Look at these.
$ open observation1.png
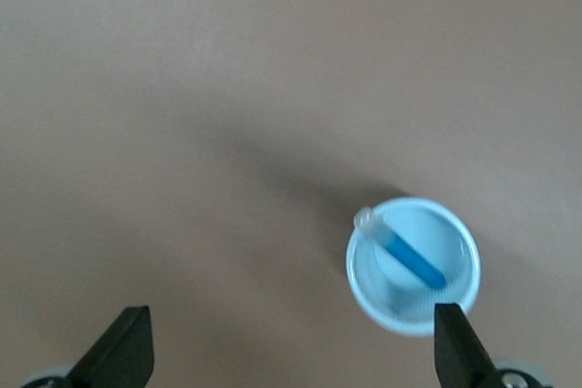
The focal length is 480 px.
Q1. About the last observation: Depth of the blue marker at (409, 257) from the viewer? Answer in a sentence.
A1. The blue marker at (409, 257) sits about 36.2 cm away.

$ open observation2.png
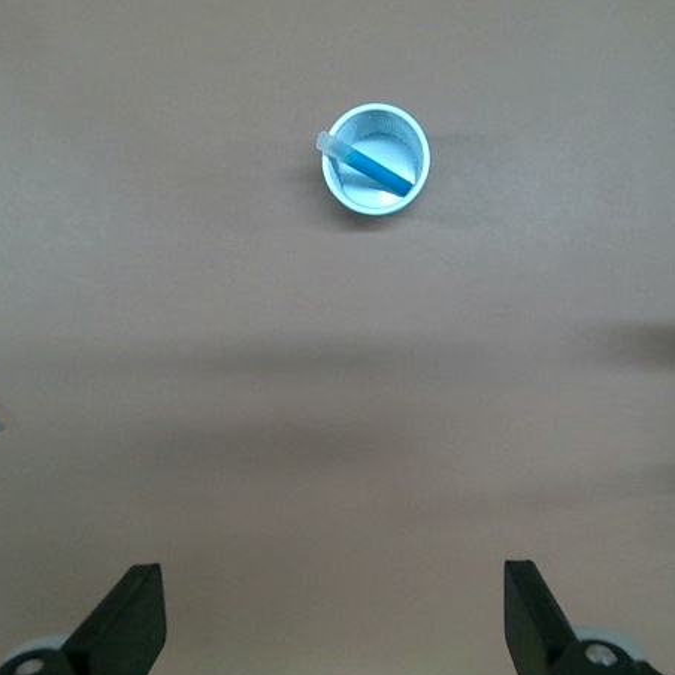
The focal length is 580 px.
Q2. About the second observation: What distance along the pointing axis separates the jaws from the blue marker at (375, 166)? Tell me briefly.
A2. About 37.9 cm along the axis.

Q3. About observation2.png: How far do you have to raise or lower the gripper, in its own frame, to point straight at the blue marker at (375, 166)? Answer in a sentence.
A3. I'd say 19.2 cm up.

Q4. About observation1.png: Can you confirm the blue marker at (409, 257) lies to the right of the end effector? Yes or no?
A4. Yes.

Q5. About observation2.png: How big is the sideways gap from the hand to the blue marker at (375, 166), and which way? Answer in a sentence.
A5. I'd say 1.7 cm to the right.

